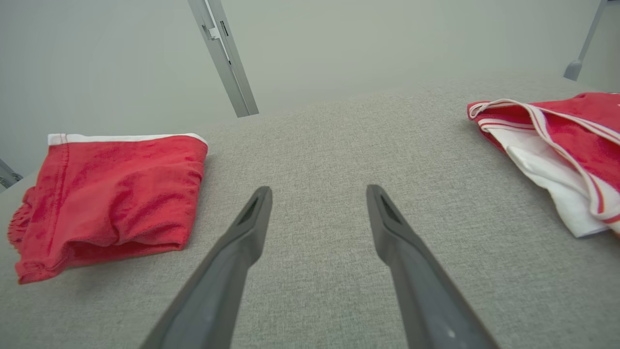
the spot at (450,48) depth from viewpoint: 24.7 inches
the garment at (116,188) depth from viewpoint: 8.0 inches
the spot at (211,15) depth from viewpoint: 23.0 inches
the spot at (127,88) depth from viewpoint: 27.5 inches
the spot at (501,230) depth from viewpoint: 6.6 inches
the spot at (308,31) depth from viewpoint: 23.9 inches
